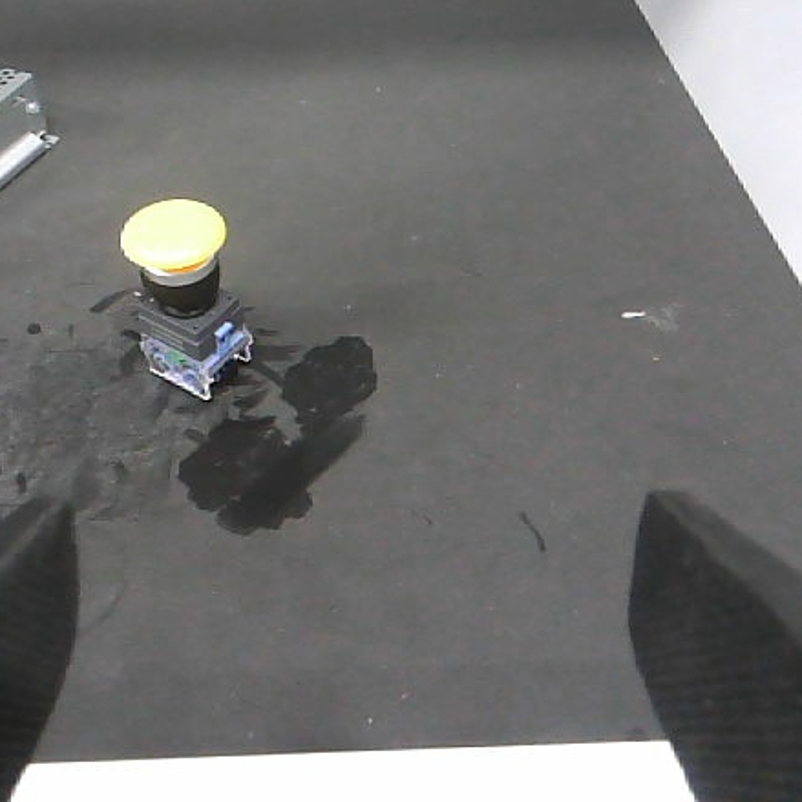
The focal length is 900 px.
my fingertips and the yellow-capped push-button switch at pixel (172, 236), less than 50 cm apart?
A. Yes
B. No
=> A
